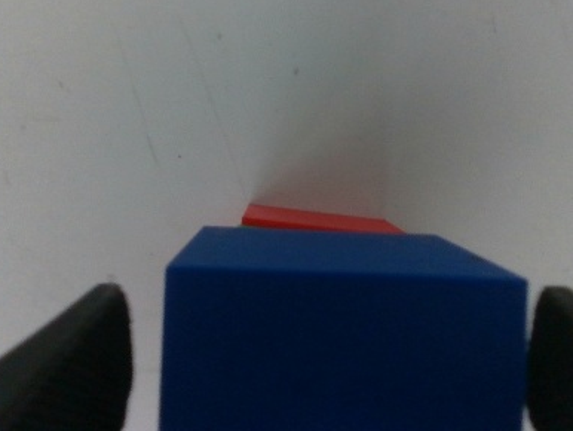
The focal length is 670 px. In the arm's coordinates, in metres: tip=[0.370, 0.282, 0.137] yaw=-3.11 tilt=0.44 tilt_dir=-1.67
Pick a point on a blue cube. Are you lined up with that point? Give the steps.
Blue cube: at (339, 332)
Spot straight below the gripper: (310, 332)
Gap right in the picture ≈ 0.006 m
Gap up in the picture ≈ 0.000 m
Picture right, in the arm's axes = (cos(yaw), sin(yaw)) = (cos(-3.11), sin(-3.11)) = (-1.000, -0.032)
Picture up, in the arm's axes = (-sin(yaw), cos(yaw)) = (0.032, -1.000)
Move = gap right * picture right + gap up * picture up = 0.006 * (-1.000, -0.032) + 0.000 * (0.032, -1.000) = (-0.006, 0.000) m
Goal = tip + move = (0.370, 0.282) + (-0.006, 0.000) = (0.364, 0.282) m
Distance to move = sqrt((-0.006)^2 + 0.000^2) = 0.006 m
Lined up (within 0.02 m)? 0.006 < 0.02, so yes
